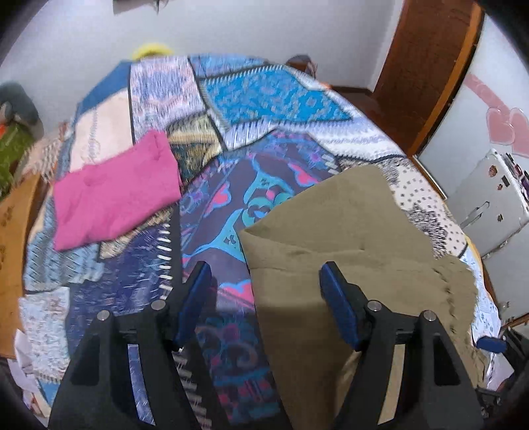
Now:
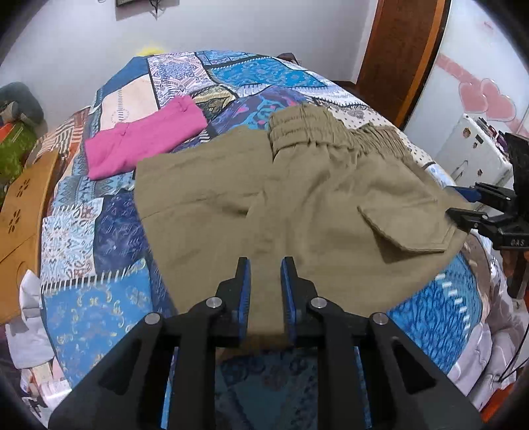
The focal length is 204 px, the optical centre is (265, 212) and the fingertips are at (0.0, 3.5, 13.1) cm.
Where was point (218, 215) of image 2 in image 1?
out of view
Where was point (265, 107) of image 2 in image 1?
[258, 195]
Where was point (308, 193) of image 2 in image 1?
out of view
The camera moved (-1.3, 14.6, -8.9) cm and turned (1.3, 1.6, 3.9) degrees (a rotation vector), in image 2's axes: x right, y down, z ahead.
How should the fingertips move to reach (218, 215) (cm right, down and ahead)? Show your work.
In image 1: out of view, so can't triangulate
Depth by eye ≈ 14.3 cm
Right of the camera = (x − centre x) × depth ÷ focal length = (218 − 265) × 14.3 ÷ 204 = -3.3 cm
Down from the camera = (y − centre y) × depth ÷ focal length = (215 − 212) × 14.3 ÷ 204 = 0.2 cm
From the fingertips = (right, down, depth) − fingertips = (-3.3, 0.2, 14.3) − (0.0, 3.5, 13.1) = (-3.3, -3.3, 1.2) cm
If I closed now, would that point be between the fingertips? no
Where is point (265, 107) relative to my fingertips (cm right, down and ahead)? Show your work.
In image 1: (258, 195)
Lens distortion: too large to triangulate
Depth by eye ≈ 27.4 cm
Right of the camera ≈ 0.0 cm
Down from the camera ≈ -15.6 cm
From the fingertips = (right, down, depth) − fingertips = (0.0, -15.6, 27.4) − (0.0, 3.5, 13.1) = (0.0, -19.1, 14.3) cm
If I closed now, would that point be between the fingertips? no
